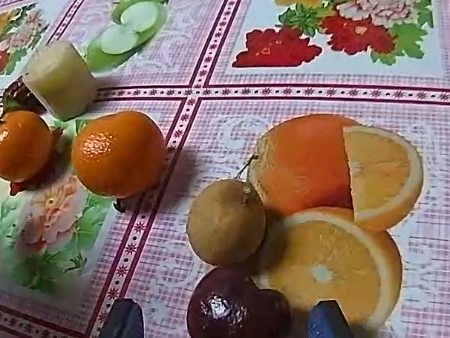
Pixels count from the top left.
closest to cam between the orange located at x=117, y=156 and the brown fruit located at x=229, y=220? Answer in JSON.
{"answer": "brown fruit"}
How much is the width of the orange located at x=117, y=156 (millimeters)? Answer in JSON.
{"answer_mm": 37}
